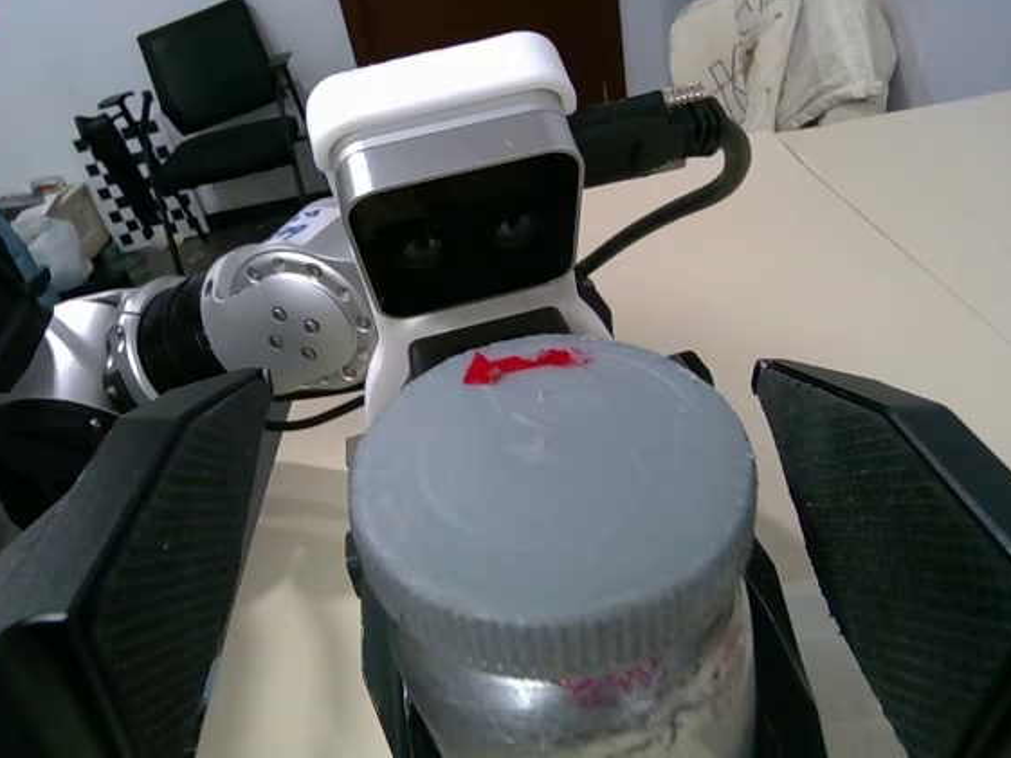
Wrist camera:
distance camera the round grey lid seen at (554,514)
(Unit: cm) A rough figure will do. 7
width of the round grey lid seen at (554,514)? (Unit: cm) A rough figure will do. 4
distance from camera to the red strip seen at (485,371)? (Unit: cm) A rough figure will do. 9
